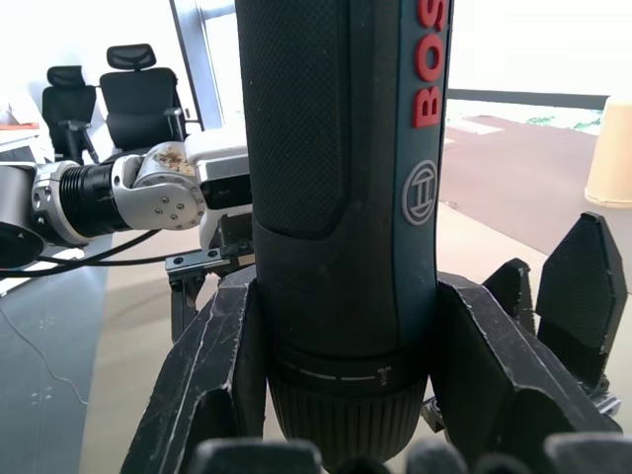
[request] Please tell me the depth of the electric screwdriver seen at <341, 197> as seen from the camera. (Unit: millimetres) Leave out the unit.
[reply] 63
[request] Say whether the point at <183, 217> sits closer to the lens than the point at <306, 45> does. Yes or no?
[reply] no
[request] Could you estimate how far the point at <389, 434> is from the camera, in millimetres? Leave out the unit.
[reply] 84
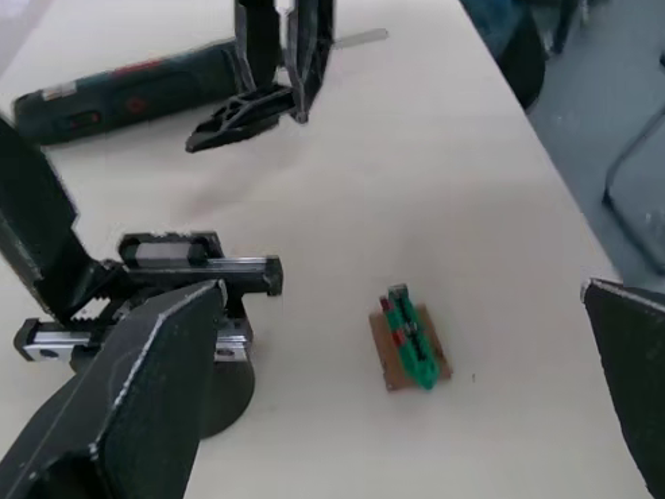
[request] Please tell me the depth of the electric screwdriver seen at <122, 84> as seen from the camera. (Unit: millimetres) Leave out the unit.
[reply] 352
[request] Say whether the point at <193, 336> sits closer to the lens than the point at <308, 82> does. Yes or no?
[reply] yes
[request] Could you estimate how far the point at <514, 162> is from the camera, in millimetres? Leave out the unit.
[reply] 317
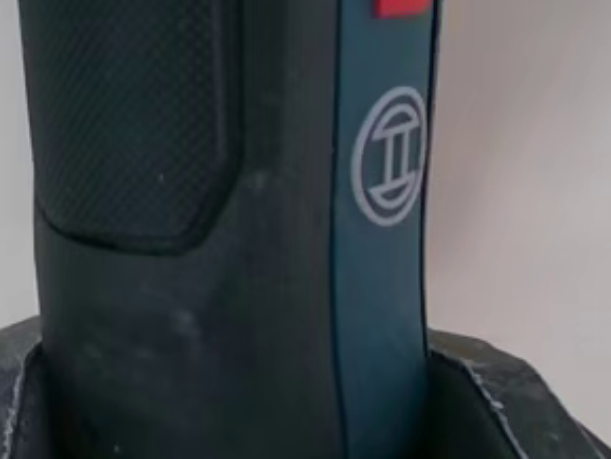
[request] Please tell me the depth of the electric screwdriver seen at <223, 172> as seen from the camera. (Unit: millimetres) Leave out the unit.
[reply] 64
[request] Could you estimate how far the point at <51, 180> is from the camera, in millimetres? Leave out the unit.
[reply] 69
